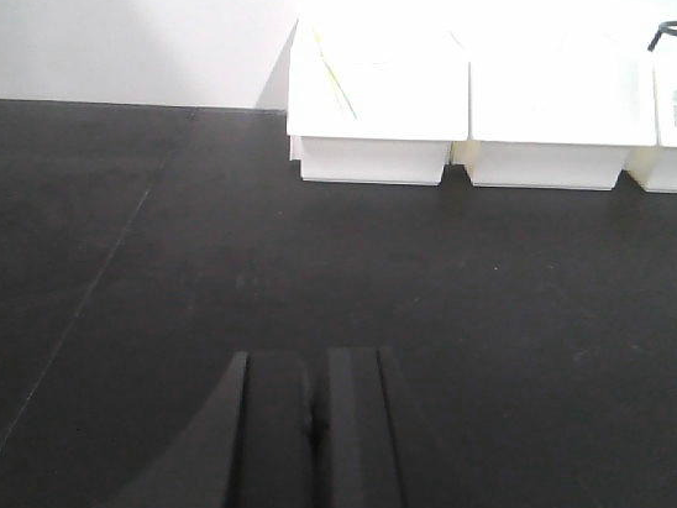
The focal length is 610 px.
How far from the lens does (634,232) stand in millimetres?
509

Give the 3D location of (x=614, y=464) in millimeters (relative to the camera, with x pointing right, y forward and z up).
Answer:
(134, 308, -102)

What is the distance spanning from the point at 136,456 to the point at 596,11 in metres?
0.663

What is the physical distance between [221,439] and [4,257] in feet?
1.359

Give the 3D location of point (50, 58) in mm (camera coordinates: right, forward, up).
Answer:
(-342, 712, 232)

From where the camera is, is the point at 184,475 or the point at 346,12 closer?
the point at 184,475

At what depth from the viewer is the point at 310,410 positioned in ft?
0.316

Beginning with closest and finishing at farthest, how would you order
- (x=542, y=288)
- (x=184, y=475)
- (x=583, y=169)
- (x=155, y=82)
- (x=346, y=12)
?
(x=184, y=475)
(x=542, y=288)
(x=583, y=169)
(x=346, y=12)
(x=155, y=82)

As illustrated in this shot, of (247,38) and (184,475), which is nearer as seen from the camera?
(184,475)

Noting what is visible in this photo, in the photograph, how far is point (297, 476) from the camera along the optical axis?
83 millimetres

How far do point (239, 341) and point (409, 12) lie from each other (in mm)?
474

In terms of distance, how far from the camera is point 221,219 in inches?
19.41

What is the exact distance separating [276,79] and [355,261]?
36.3cm

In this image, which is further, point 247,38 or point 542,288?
point 247,38

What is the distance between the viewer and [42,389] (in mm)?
326

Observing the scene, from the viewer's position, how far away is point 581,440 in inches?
12.56

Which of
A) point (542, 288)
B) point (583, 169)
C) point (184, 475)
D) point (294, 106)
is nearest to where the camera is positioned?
point (184, 475)

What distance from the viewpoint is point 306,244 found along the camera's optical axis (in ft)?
1.527

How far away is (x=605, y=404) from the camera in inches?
13.45

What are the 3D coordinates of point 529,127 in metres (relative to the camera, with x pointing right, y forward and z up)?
(0.161, 0.524, 0.107)

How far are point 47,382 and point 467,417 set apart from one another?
0.743ft

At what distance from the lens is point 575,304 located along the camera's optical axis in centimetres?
41.9

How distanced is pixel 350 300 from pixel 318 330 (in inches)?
1.52
